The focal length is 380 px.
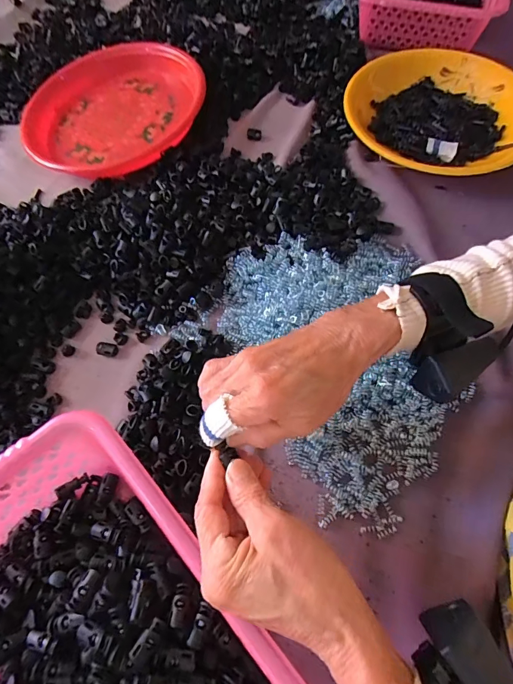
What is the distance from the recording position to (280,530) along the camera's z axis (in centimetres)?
20.7

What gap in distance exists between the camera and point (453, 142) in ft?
1.592

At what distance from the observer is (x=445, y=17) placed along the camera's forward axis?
537mm

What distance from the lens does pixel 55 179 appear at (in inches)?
20.27

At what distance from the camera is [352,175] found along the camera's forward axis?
484mm

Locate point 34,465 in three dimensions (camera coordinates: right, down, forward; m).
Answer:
(-0.174, 0.097, 0.298)

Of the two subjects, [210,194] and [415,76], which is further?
[415,76]

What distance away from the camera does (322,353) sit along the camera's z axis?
0.813 feet

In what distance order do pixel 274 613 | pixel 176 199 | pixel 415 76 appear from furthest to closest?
pixel 415 76 > pixel 176 199 > pixel 274 613

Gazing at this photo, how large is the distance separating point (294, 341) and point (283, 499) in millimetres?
159

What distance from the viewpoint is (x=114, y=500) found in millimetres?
329

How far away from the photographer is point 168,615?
0.882 feet

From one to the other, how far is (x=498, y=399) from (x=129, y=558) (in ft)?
1.149

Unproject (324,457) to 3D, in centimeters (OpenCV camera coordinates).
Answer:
(6.1, 10.4, 34.3)

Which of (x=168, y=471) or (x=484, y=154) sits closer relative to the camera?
(x=168, y=471)

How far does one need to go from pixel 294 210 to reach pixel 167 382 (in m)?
0.239

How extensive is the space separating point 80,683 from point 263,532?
18.1 cm

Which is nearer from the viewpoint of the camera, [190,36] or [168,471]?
[168,471]

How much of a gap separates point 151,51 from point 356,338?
0.553 m

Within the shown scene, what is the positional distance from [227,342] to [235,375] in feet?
0.472

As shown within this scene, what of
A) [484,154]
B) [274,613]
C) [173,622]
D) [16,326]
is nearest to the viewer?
[274,613]

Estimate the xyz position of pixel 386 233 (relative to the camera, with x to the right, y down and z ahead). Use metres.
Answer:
(0.155, -0.129, 0.453)

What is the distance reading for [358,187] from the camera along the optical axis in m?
0.477
